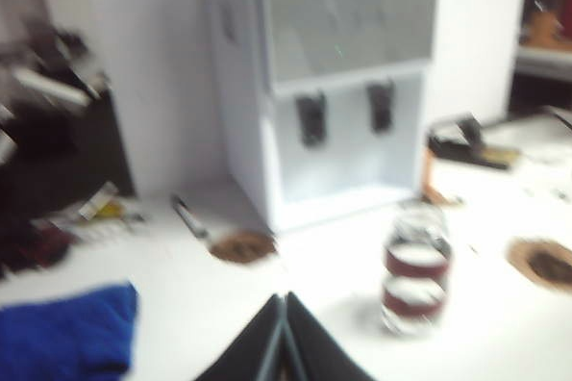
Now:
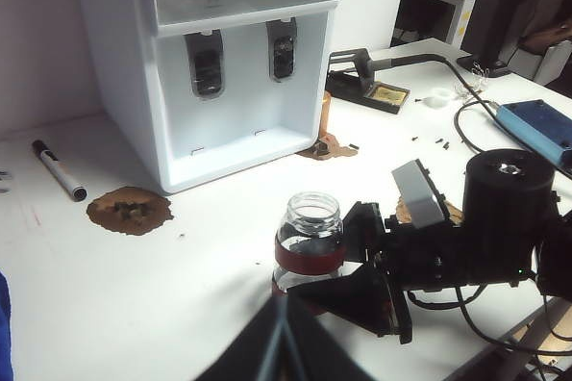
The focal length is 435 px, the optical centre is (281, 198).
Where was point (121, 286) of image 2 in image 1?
[229, 305]
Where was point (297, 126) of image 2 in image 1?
[397, 179]
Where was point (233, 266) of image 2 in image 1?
[330, 295]
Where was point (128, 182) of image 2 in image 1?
[242, 226]
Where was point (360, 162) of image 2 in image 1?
[466, 211]
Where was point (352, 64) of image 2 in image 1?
[459, 131]
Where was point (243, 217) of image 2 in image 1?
[342, 256]
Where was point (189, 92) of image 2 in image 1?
[297, 145]
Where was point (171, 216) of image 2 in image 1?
[277, 253]
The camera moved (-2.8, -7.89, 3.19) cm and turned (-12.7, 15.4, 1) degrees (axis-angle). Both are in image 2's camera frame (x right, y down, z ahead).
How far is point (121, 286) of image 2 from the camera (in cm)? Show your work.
In image 1: (229, 305)
Lens distortion: small
Corrected for the turn = (229, 305) rotated by (12.7, -15.4, -1) degrees = (108, 212)
Parallax in y = 212 - 286 = -74 px
Pixels from centre = 212 - 198 = 14 px
Depth = (focal length · move down - pixels from centre · move ahead) / parallax = (435 · (-7.89) - 14 · 3.19) / (-74) = (-3432.15 - 44.66) / (-74) = -3476.81 / (-74) = 47.0 cm
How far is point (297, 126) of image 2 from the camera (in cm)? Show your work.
In image 1: (397, 179)
Lens distortion: small
Corrected for the turn = (397, 179) rotated by (12.7, -15.4, -1) degrees = (278, 81)
Parallax in y = 81 - 126 = -45 px
Pixels from centre = 81 - 198 = -117 px
Depth = (focal length · move down - pixels from centre · move ahead) / parallax = (435 · (-7.89) - (-117) · 3.19) / (-45) = (-3432.15 - (-373.23)) / (-45) = -3058.92 / (-45) = 68.0 cm
